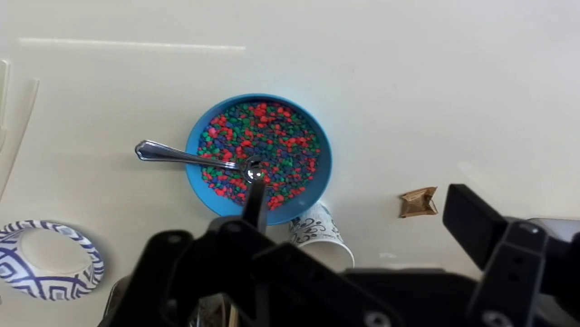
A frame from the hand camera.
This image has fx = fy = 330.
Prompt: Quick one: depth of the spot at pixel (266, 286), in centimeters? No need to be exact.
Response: 9 cm

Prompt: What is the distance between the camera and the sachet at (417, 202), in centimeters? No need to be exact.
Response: 51 cm

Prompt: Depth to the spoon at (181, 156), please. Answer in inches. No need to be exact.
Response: 15 in

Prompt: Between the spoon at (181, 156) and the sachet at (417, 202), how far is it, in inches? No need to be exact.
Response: 14 in

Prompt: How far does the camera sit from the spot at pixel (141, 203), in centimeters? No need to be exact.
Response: 49 cm

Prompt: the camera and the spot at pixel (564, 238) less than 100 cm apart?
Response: Yes

